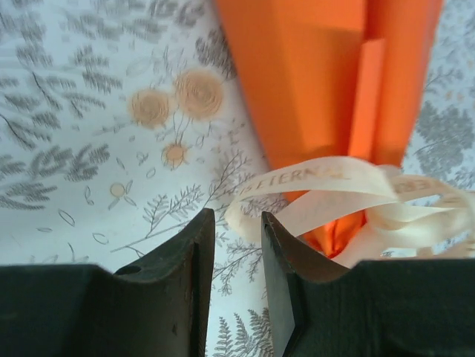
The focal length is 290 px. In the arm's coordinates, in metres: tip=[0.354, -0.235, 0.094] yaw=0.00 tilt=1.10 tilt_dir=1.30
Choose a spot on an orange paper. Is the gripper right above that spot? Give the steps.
Orange paper: at (312, 74)
Going straight down, the gripper lands at: (188, 219)
Gap right in the image ≈ 0.053 m
Gap up in the image ≈ 0.090 m
Image right, in the arm's axes = (cos(yaw), sin(yaw)) = (cos(0.00), sin(0.00)) = (1.000, 0.000)
Image up, in the arm's axes = (-sin(yaw), cos(yaw)) = (0.000, 1.000)
Move = gap right × image right + gap up × image up = 0.053 × (1.000, 0.000) + 0.090 × (0.000, 1.000) = (0.053, 0.090) m
Target = tip + move = (0.354, -0.235) + (0.053, 0.090) = (0.407, -0.145) m
Length of the move = √(0.053² + 0.090²) = 0.104 m
Lined up (within 0.02 m)? 0.104 ≥ 0.02, so no
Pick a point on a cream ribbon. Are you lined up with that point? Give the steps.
Cream ribbon: at (326, 175)
Going straight down, the gripper lands at: (188, 219)
Gap right in the image ≈ 0.061 m
Gap up in the image ≈ 0.026 m
Image right, in the arm's axes = (cos(yaw), sin(yaw)) = (cos(0.00), sin(0.00)) = (1.000, 0.000)
Image up, in the arm's axes = (-sin(yaw), cos(yaw)) = (0.000, 1.000)
Move = gap right × image right + gap up × image up = 0.061 × (1.000, 0.000) + 0.026 × (0.000, 1.000) = (0.061, 0.026) m
Target = tip + move = (0.354, -0.235) + (0.061, 0.026) = (0.415, -0.209) m
Length of the move = √(0.061² + 0.026²) = 0.066 m
Lined up (within 0.02 m)? 0.066 ≥ 0.02, so no
